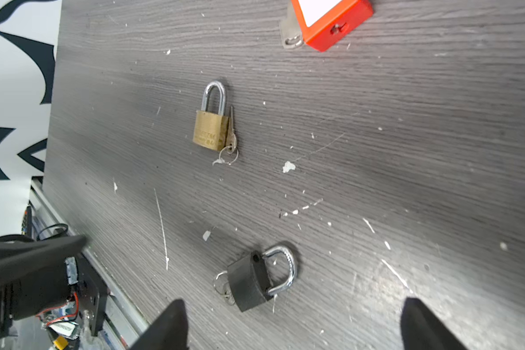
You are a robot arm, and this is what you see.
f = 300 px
The red padlock @ (331, 5) is fixed in place. Closer to the camera or farther from it: which way does the brass padlock @ (210, 123) have to go to reach it? Closer.
The red padlock @ (331, 5) doesn't move. Which way, right or left, does the brass padlock @ (210, 123) need to travel in the image to reach it? Right.
If you had to move the black padlock @ (252, 291) by hand to line it up with the gripper, which sideways direction in the image would you move it? Right.
Considering only the image's vertical axis, to reach the black padlock @ (252, 291), which way does the brass padlock @ (210, 123) need to move? Down.
Approaching the red padlock @ (331, 5): gripper up or down in frame? Up.
If the gripper travels 0.14 m the way it's pointing, do its fingertips stop short of the point level with the black padlock @ (252, 291)? True or false? False.
